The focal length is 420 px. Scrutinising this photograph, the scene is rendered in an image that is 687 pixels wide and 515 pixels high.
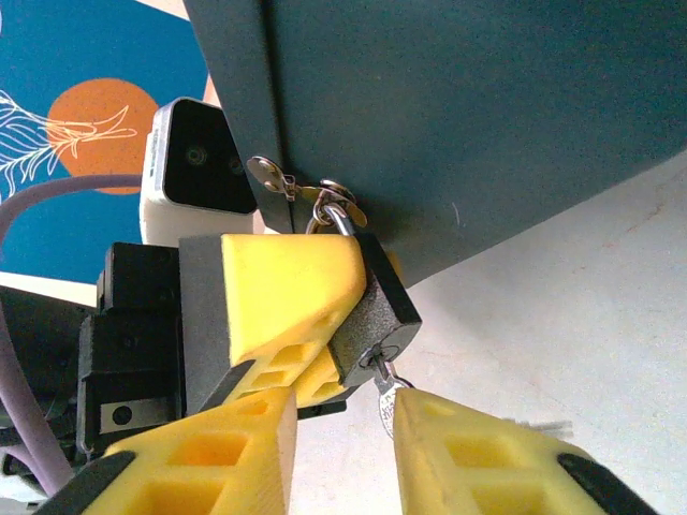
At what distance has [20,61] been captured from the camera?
1.779ft

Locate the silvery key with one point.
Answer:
[384,398]

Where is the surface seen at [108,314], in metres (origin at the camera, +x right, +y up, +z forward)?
(-0.076, -0.019, 0.136)

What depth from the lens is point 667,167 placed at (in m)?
0.14

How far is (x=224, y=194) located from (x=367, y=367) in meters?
0.10

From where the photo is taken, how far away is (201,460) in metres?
0.07

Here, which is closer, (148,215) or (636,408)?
(636,408)

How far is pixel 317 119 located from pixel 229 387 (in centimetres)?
6.9

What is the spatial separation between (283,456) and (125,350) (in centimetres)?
8.3

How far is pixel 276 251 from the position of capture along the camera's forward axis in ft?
0.34

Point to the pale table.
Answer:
(581, 322)

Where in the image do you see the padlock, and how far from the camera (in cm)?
(378, 311), 9.9 cm

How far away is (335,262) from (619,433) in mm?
116

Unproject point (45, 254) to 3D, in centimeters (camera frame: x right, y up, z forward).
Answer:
(-42.9, 0.4, 60.6)

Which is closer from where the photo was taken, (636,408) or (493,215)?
(493,215)

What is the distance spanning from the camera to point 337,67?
79 mm

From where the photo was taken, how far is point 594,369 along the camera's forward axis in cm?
15.1

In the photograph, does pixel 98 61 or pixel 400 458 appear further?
pixel 98 61

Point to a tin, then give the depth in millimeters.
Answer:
(462,107), 72 millimeters

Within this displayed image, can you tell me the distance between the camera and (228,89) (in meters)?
0.10

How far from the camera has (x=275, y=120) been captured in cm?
10.4
